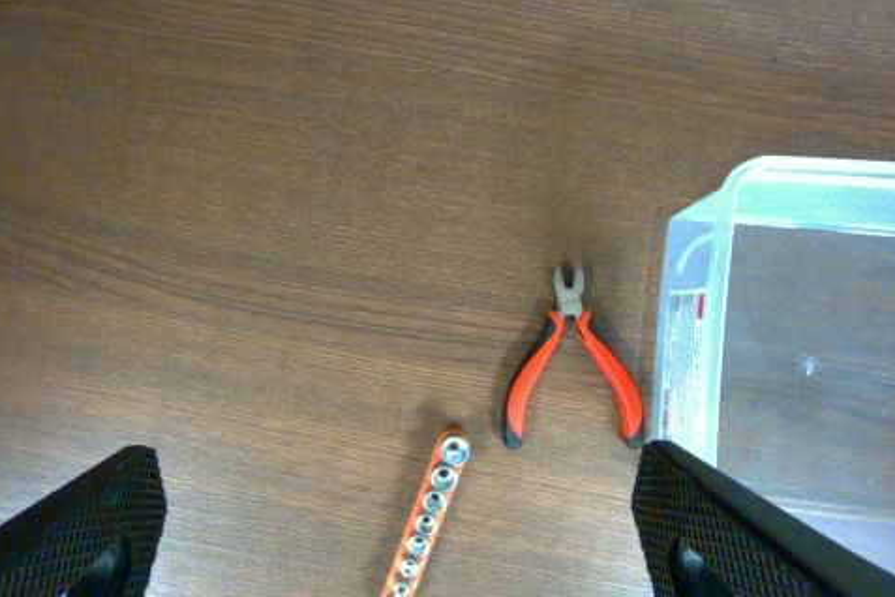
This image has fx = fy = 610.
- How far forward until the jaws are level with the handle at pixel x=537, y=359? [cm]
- 21.8cm
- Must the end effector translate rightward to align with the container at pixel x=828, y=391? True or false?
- true
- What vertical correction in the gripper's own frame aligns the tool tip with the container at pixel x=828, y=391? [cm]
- 15.0cm down
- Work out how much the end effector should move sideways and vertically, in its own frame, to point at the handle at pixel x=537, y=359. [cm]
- 7.7cm to the right, then 13.3cm down
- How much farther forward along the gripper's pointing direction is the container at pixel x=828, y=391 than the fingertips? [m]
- 0.210m
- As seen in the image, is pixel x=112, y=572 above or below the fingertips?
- below
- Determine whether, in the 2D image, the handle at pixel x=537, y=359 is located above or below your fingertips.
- above
